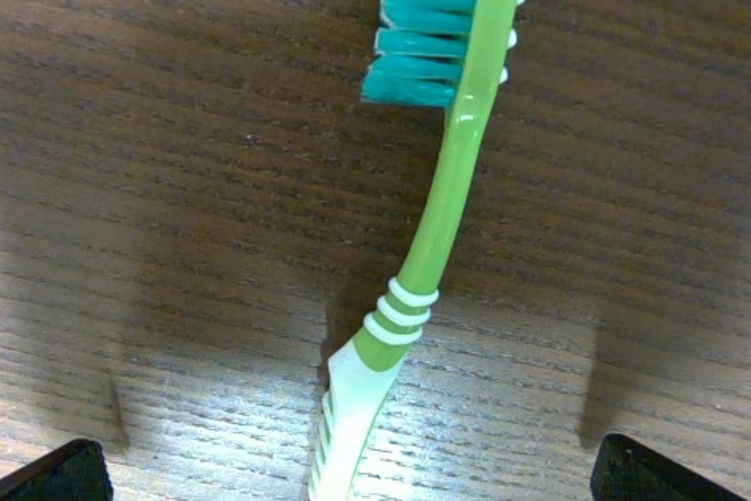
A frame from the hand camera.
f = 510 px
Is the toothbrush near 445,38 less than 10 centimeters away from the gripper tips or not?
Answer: Yep
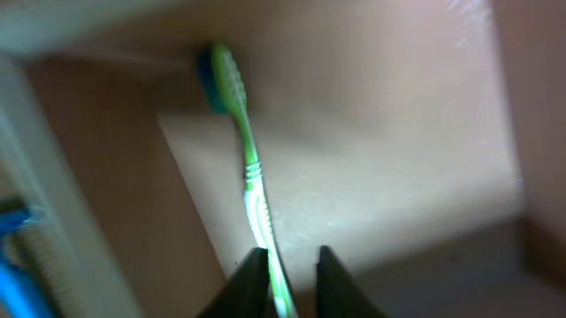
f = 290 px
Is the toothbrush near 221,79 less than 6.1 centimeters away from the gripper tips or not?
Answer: Nope
